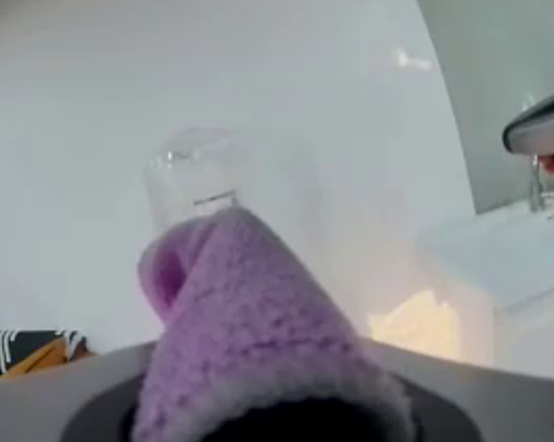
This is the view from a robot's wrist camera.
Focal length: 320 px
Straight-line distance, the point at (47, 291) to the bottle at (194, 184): 4.3 feet.
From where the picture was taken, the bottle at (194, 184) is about 2.4 feet away.
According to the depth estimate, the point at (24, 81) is 4.1 feet from the camera.
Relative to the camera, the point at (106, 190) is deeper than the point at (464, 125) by 0.6 feet.
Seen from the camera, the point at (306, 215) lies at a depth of 3.9 feet.
